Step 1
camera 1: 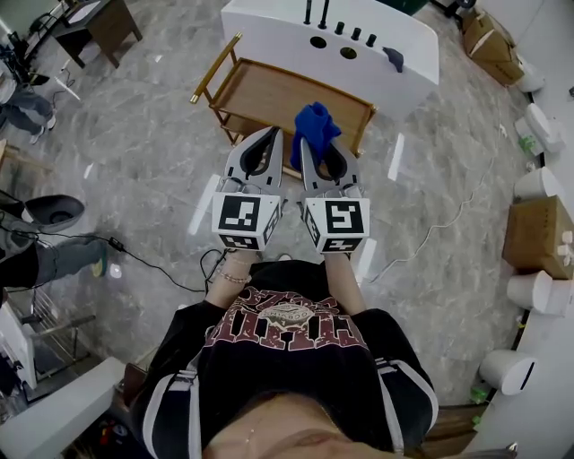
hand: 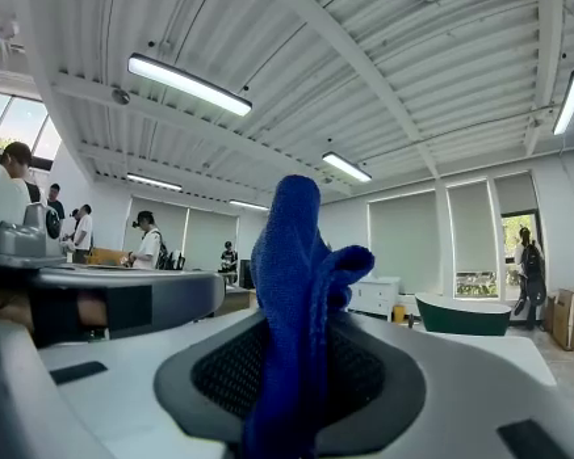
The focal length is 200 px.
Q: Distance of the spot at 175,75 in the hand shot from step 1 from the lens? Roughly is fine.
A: 124 cm
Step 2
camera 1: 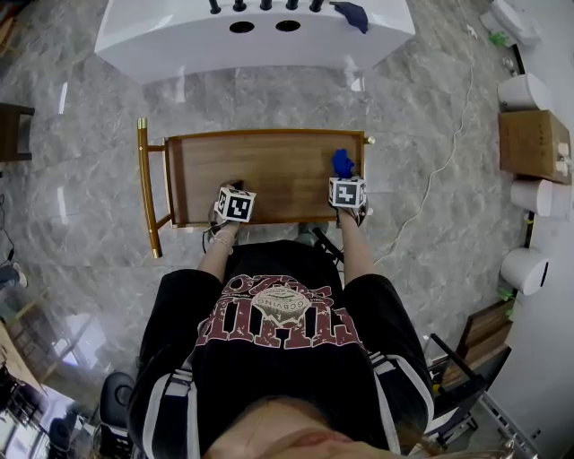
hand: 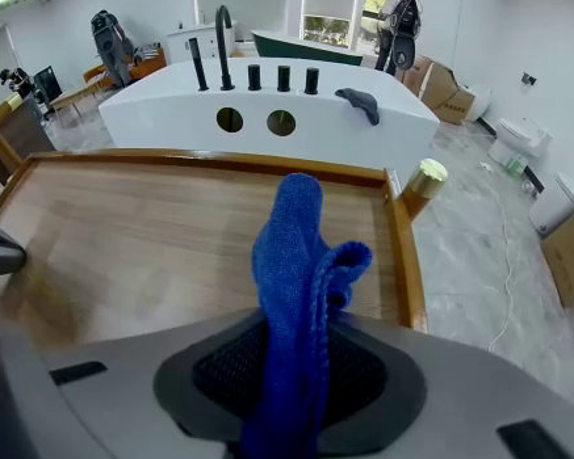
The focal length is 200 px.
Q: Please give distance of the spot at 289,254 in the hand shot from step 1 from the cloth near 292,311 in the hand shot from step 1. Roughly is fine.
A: 3 cm
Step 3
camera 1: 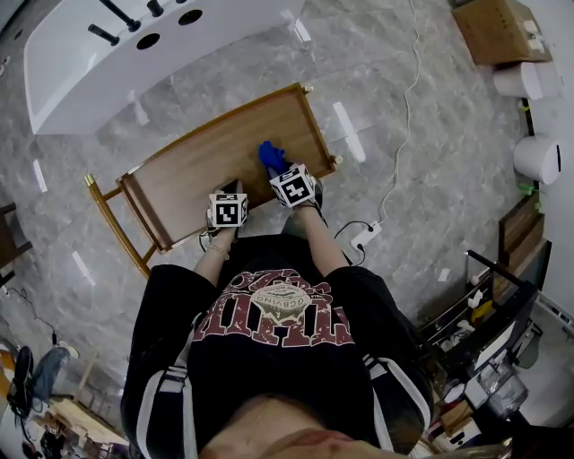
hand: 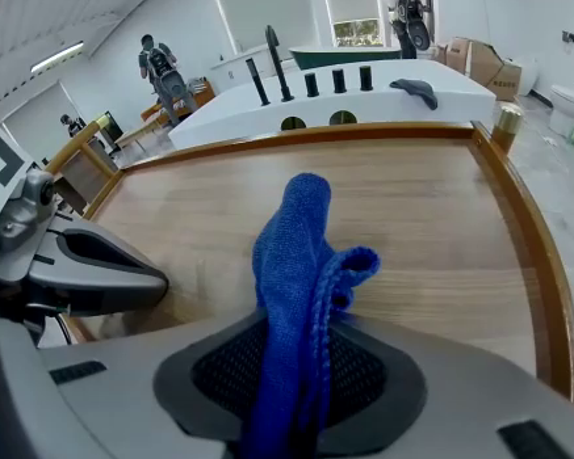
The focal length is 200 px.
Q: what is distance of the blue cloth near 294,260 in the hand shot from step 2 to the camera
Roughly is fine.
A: 10 cm
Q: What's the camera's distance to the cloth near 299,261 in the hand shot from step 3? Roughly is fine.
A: 10 cm
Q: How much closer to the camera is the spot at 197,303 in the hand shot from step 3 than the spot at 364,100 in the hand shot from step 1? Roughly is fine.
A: 172 cm
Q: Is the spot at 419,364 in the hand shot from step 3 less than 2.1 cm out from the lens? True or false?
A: False
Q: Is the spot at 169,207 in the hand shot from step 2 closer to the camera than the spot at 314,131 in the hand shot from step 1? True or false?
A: True
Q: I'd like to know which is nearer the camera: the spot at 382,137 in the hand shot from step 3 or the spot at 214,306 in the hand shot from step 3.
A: The spot at 214,306 in the hand shot from step 3
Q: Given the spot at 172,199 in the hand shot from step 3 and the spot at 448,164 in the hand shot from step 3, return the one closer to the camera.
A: The spot at 448,164 in the hand shot from step 3
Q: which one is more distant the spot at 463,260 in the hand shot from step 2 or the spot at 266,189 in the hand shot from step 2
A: The spot at 463,260 in the hand shot from step 2
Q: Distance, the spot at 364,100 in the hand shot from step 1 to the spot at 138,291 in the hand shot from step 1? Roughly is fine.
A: 249 cm
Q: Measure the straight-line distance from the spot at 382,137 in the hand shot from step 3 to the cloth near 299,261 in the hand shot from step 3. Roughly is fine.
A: 17 cm
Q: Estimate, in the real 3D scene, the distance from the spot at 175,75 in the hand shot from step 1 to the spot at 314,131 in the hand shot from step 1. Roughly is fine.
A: 183 cm
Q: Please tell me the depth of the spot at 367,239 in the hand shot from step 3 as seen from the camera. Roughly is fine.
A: 13 cm
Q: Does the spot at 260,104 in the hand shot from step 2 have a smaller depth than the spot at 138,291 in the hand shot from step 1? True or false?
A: False
